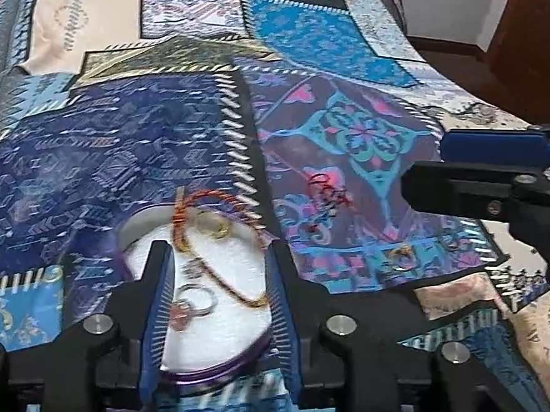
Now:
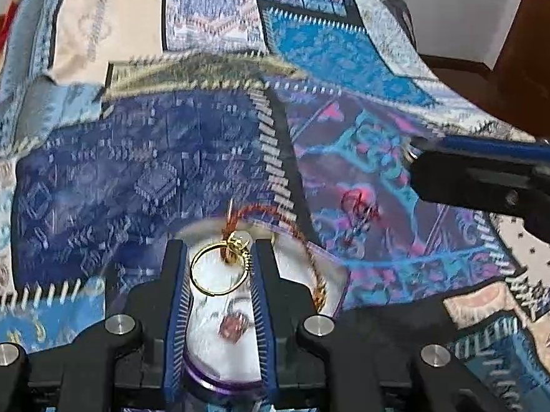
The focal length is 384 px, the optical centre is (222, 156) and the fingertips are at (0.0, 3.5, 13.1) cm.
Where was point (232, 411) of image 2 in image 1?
[181, 401]
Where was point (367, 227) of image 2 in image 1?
[334, 213]
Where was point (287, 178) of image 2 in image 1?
[251, 163]
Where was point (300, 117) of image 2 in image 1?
[268, 100]
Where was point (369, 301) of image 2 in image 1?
[333, 290]
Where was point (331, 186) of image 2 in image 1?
[297, 170]
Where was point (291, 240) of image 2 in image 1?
[242, 226]
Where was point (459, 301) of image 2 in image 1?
[432, 290]
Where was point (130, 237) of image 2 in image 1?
[86, 224]
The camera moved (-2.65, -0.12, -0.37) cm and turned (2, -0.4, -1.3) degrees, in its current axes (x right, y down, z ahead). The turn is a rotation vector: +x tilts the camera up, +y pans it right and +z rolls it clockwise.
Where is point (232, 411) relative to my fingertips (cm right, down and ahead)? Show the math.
Match in image 1: (181, 401)
Lens distortion: too large to triangulate
Depth by eye ≈ 15.9 cm
Right of the camera ≈ 0.5 cm
Down from the camera ≈ 12.6 cm
From the fingertips = (right, down, depth) − fingertips = (0.5, 12.6, 15.9) − (0.0, 3.5, 13.1) = (0.5, 9.1, 2.8) cm
Between the fingers? no
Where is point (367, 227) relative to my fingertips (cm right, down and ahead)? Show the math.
Match in image 1: (334, 213)
Lens distortion: too large to triangulate
Depth by eye ≈ 26.6 cm
Right of the camera ≈ 10.7 cm
Down from the camera ≈ 5.3 cm
From the fingertips = (right, down, depth) − fingertips = (10.7, 5.3, 26.6) − (0.0, 3.5, 13.1) = (10.7, 1.8, 13.5) cm
Between the fingers? no
